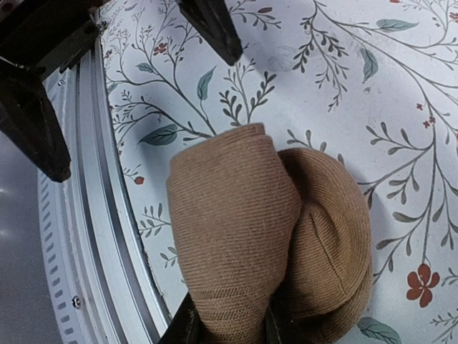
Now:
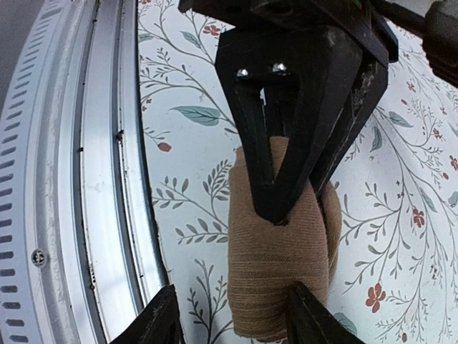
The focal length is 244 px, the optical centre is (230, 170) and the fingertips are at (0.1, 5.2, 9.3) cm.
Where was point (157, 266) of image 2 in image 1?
[153, 291]
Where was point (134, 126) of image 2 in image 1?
[116, 171]
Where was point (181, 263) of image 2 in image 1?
[171, 285]
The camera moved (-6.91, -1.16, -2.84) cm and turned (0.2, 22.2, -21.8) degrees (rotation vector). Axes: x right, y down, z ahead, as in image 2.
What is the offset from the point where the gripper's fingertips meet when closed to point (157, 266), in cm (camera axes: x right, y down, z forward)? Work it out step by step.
Match in image 1: (153, 291)
Lens distortion: large, but it mostly cancels out here
Without the rotation = (153, 291) rotated by (-0.2, -22.2, 21.8) degrees = (-28, 258)
Shift in x = -28 - 157 = -185 px
Pixels from centre = -28 - 230 = -258 px
Depth = (focal length × move right - pixels from centre × move ahead) / shift = (244 × (-6.91) - (-258) × (-2.84)) / (-185) = (-1686.04 - 732.72) / (-185) = -2418.76 / (-185) = 13.1 cm
Right of the camera ≈ -4.3 cm
Down from the camera ≈ 5.6 cm
Offset = (right, down, depth) - fingertips = (-4.3, 5.6, 13.1) - (0.1, 5.2, 9.3) = (-4.4, 0.4, 3.8) cm
Between the fingers? no
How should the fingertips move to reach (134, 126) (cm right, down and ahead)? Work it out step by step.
Match in image 1: (116, 171)
Lens distortion: small
Without the rotation = (116, 171) rotated by (-0.2, -22.2, 21.8) degrees = (-19, 94)
Shift in x = -19 - 134 = -153 px
Pixels from centre = -19 - 230 = -249 px
Depth = (focal length × move right - pixels from centre × move ahead) / shift = (244 × (-6.91) - (-249) × (-2.84)) / (-153) = (-1686.04 - 707.16) / (-153) = -2393.2 / (-153) = 15.6 cm
Right of the camera ≈ -6.5 cm
Down from the camera ≈ -3.0 cm
Offset = (right, down, depth) - fingertips = (-6.5, -3.0, 15.6) - (0.1, 5.2, 9.3) = (-6.6, -8.2, 6.3) cm
Between the fingers? no
